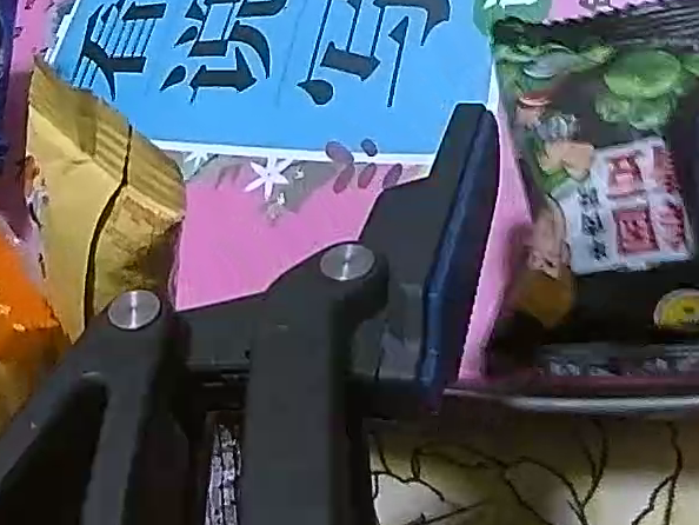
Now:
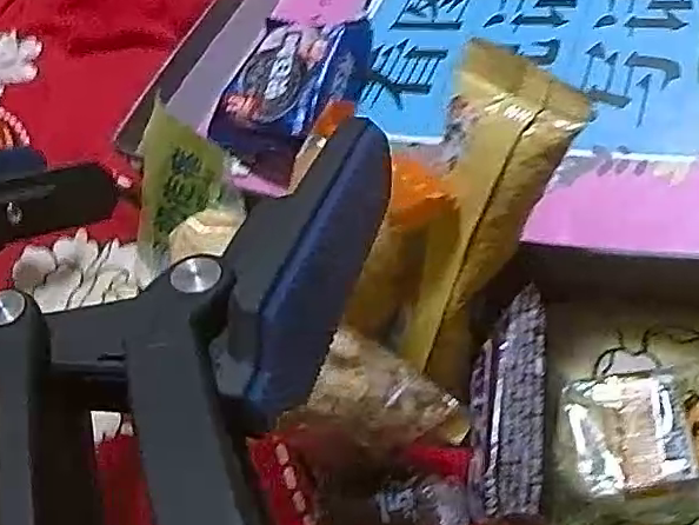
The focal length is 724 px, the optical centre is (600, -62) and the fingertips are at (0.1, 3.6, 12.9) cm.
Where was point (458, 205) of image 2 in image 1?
[57, 334]
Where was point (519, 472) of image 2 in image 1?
out of view
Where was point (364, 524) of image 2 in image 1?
out of view
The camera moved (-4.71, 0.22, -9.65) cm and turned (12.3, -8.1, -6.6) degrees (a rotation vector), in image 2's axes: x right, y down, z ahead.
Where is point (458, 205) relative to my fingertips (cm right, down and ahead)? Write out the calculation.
Match in image 1: (57, 334)
Lens distortion: too large to triangulate
Depth by eye ≈ 17.3 cm
Right of the camera ≈ -3.6 cm
Down from the camera ≈ 6.8 cm
Offset = (right, down, depth) - fingertips = (-3.6, 6.8, 17.3) - (0.1, 3.6, 12.9) = (-3.7, 3.2, 4.4) cm
Is that point where the fingertips would close? no
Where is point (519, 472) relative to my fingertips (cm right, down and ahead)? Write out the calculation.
Match in image 1: out of view, so can't triangulate
Depth by eye ≈ 13.5 cm
Right of the camera ≈ -1.9 cm
Down from the camera ≈ 12.5 cm
Offset = (right, down, depth) - fingertips = (-1.9, 12.5, 13.5) - (0.1, 3.6, 12.9) = (-2.0, 8.9, 0.6) cm
Is that point where the fingertips would close? no
